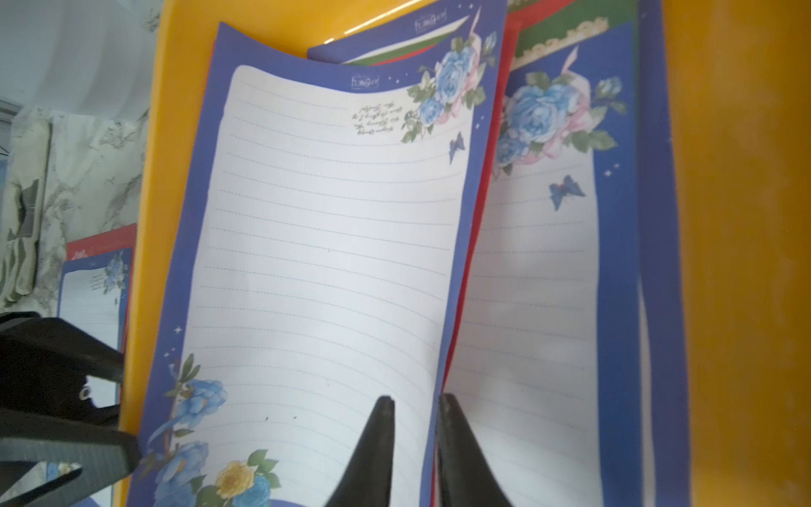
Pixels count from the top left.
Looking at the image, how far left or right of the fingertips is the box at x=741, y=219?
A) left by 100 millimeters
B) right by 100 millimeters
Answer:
B
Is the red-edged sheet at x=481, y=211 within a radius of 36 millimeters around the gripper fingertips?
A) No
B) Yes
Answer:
A
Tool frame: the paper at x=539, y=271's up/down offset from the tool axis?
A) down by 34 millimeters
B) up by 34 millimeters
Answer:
B
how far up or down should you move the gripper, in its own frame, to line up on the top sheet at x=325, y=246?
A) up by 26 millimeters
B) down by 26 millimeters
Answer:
A
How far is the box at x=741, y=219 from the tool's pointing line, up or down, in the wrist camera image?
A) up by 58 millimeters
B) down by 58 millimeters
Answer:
A
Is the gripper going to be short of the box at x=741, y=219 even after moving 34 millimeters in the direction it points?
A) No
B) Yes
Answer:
A
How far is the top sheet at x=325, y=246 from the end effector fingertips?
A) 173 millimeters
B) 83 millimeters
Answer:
B
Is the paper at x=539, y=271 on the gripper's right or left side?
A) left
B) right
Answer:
B
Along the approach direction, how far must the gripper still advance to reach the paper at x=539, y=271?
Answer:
30 millimeters.
